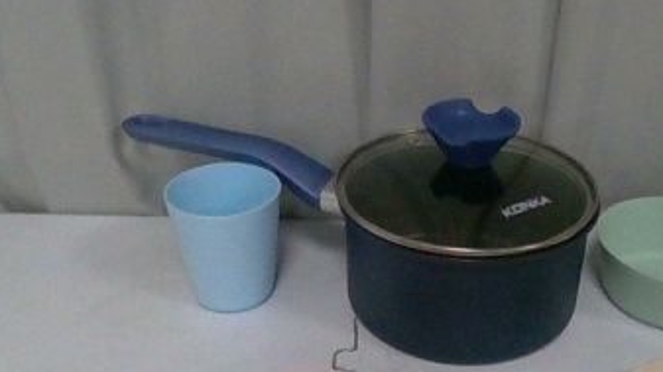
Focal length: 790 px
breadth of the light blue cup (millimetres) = 63
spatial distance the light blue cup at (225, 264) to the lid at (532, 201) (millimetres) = 203
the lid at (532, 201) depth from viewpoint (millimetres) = 487
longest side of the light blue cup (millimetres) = 104
